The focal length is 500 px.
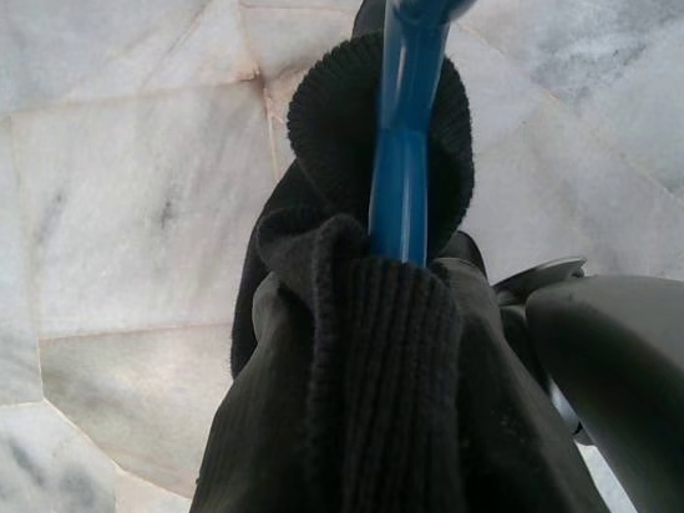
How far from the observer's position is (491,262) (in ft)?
2.03

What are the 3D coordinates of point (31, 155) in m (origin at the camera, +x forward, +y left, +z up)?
(0.685, 0.435, 0.142)

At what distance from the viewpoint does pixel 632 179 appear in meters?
0.61

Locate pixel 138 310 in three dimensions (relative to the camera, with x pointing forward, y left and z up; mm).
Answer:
(681, 282, -75)

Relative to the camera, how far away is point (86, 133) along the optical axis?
2.208ft

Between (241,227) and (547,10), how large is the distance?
0.46 m

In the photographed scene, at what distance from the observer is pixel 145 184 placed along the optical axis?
667 millimetres

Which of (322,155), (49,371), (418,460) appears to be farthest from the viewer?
(49,371)

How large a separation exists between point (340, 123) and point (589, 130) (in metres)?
0.61

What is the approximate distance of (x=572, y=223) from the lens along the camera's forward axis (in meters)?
0.61

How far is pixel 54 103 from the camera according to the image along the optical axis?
676 mm

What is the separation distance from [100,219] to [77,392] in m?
0.26

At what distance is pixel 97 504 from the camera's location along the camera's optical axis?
0.72 meters

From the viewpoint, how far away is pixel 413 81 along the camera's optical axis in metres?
0.07

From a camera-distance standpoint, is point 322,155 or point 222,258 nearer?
point 322,155

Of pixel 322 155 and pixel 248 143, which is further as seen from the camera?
pixel 248 143

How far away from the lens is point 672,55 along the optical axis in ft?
1.96

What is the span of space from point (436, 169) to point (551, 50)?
0.62 metres

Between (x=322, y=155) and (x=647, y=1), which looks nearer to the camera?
(x=322, y=155)

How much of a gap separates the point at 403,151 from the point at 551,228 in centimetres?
59.1

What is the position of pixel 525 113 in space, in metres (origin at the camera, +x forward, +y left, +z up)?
(0.611, -0.221, 0.173)

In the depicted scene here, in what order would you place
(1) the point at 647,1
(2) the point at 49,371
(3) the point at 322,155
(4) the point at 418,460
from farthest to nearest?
(2) the point at 49,371 > (1) the point at 647,1 > (3) the point at 322,155 > (4) the point at 418,460

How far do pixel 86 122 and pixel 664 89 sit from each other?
734mm
